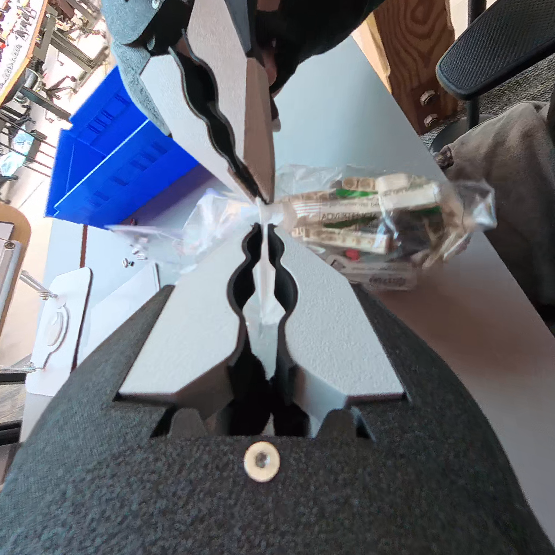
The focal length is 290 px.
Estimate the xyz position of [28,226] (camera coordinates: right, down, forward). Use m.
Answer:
(-0.399, -0.083, 0.446)

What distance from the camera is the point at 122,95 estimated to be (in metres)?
0.49

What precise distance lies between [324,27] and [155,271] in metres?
0.35

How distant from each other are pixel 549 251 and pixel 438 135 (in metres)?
0.81

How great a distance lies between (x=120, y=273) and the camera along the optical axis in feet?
1.57

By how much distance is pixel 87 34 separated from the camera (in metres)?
3.63

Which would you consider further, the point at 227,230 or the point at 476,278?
the point at 476,278

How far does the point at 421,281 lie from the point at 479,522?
21.2 cm

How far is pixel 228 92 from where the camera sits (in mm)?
131

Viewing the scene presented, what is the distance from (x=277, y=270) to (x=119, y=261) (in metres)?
0.47

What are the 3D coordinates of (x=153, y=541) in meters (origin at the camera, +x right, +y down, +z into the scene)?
(-0.018, 0.037, 0.043)

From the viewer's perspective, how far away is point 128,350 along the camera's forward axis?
74 mm

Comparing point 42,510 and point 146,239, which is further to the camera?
point 146,239

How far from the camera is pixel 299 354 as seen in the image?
7.5cm

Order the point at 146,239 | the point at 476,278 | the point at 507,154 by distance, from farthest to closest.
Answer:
the point at 146,239 > the point at 507,154 > the point at 476,278

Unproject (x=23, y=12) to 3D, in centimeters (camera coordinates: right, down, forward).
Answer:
(-238.3, -249.4, 248.5)

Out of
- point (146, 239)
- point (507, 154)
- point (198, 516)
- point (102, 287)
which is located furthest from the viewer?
point (102, 287)

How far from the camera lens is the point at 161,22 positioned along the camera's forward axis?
141mm

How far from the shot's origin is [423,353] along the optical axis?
7.6cm

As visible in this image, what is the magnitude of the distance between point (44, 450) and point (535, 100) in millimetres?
1275

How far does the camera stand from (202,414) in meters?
0.07

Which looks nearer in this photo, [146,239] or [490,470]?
[490,470]

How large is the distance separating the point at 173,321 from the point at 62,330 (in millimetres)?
574
